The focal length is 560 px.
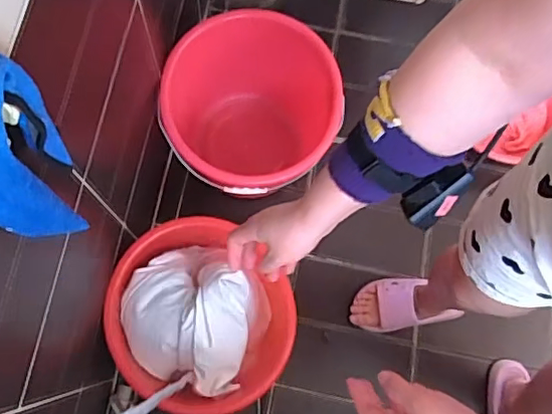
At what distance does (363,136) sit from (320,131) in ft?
3.007

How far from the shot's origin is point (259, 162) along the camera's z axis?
1.386 metres

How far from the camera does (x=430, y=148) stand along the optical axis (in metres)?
0.465

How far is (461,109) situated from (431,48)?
5.1 centimetres

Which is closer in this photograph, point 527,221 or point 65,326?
point 527,221

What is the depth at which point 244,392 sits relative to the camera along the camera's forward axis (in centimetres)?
102.1

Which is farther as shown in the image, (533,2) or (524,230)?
(524,230)

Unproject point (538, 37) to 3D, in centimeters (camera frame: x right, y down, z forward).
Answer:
(15.5, -10.2, 34.7)

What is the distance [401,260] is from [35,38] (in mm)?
950

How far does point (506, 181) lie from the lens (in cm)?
67.3

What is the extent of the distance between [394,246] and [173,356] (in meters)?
0.629

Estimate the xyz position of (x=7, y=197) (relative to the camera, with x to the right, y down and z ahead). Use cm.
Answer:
(-21.4, -0.8, 43.1)

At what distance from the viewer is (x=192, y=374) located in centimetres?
100.8

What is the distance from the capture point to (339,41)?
142.4cm

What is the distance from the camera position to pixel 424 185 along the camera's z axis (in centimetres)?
50.6

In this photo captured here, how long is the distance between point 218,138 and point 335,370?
2.041 feet

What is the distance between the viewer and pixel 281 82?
1.278 metres

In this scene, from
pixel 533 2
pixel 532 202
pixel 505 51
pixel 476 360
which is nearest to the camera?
pixel 533 2

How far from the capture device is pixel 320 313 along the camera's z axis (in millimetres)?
1329

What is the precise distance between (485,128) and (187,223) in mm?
685

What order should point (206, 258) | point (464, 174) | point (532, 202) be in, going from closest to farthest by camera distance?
1. point (464, 174)
2. point (532, 202)
3. point (206, 258)

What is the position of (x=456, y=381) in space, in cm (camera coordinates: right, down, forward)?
(42.8, 41.6, 140.5)

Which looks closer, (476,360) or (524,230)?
(524,230)
